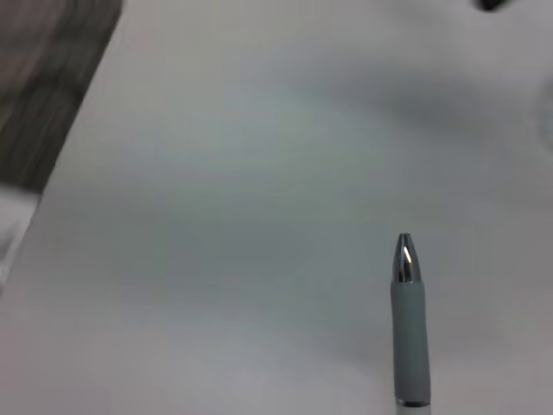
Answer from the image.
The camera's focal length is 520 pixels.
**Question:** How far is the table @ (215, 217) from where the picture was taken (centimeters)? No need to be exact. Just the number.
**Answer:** 29

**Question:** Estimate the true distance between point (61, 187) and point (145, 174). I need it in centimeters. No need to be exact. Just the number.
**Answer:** 5

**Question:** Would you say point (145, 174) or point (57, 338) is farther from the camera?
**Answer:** point (145, 174)

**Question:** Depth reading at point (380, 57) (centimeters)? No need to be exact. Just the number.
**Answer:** 35

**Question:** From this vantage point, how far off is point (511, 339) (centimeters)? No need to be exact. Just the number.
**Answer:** 28

